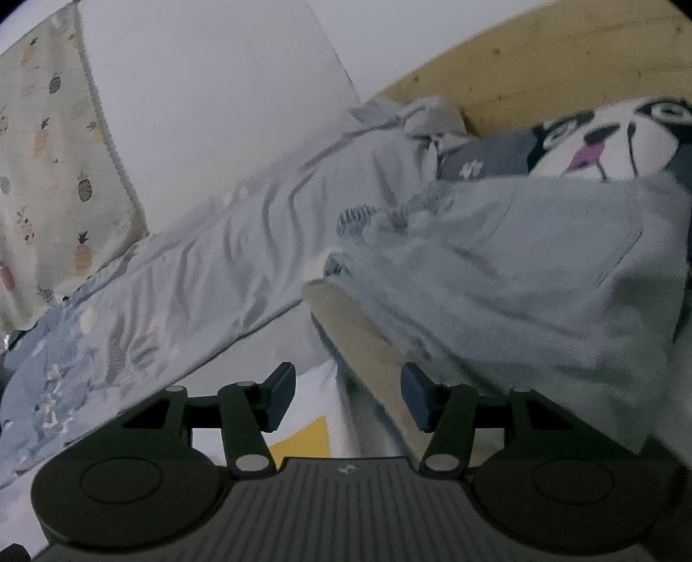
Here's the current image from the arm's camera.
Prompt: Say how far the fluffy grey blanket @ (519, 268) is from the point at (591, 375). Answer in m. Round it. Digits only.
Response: 0.12

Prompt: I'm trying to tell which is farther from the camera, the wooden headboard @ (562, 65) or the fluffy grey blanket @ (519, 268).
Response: wooden headboard

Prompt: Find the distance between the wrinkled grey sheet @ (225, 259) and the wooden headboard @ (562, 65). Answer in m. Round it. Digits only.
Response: 0.89

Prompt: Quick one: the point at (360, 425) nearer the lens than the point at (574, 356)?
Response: no

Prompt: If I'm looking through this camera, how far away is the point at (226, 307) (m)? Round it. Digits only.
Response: 0.66

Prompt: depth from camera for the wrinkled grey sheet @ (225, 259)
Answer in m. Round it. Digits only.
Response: 0.72

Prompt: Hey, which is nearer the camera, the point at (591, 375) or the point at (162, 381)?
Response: point at (591, 375)

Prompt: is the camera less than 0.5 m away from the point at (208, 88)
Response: no

